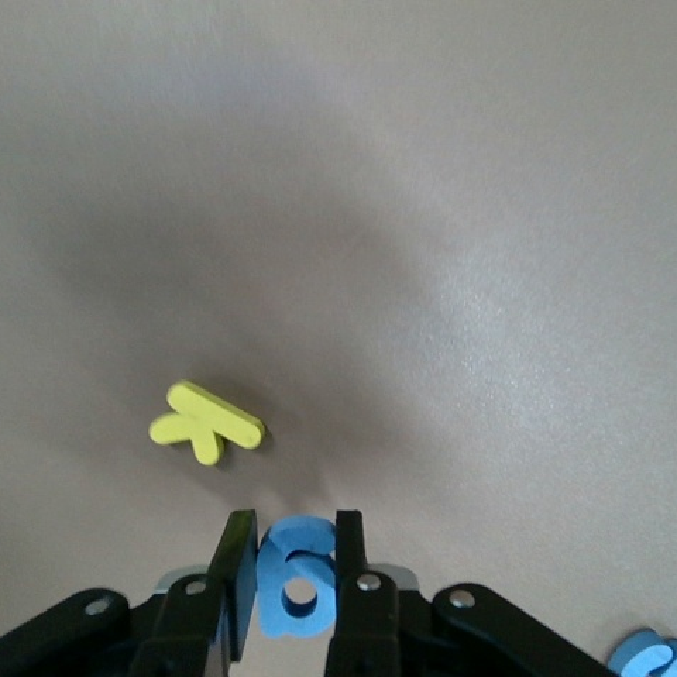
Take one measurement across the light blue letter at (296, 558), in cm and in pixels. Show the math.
Real size ≈ 3.3 cm
Edge pixels: (296, 515), (296, 636)
Size in pixels = 636 − 515 = 121 px
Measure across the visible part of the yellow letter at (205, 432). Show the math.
Real size ≈ 2.1 cm
Edge pixels: (194, 454), (224, 399)
Size in pixels = √((224 − 194)² + (454 − 399)²) = 63 px
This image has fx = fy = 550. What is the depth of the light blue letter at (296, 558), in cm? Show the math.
Distance from the camera = focal length × real size / size in pixels = 550 × 3.3 / 121 = 15.0 cm
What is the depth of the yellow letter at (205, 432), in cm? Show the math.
Distance from the camera = focal length × real size / size in pixels = 550 × 2.1 / 63 = 18.3 cm
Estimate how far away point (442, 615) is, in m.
0.106
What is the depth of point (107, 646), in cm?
10.4
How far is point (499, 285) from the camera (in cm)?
17.5
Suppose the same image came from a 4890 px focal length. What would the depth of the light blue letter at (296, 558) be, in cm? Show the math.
Distance from the camera = focal length × real size / size in pixels = 4890 × 3.3 / 121 = 133.4 cm
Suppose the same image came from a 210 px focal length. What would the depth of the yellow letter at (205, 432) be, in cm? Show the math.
Distance from the camera = focal length × real size / size in pixels = 210 × 2.1 / 63 = 7.0 cm
